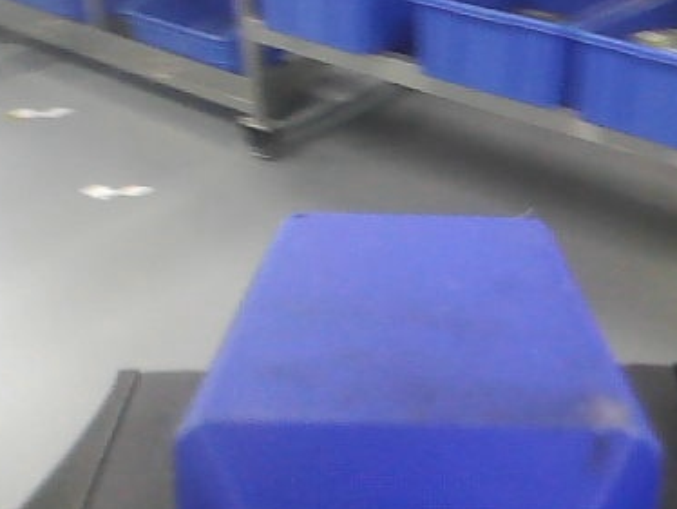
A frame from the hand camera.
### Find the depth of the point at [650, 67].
approx. 1.44 m

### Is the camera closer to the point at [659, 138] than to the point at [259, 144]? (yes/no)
yes

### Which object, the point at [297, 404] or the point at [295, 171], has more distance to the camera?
the point at [295, 171]

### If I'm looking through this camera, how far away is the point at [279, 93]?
approx. 2.37 m

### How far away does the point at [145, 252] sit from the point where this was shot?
approx. 1.99 m

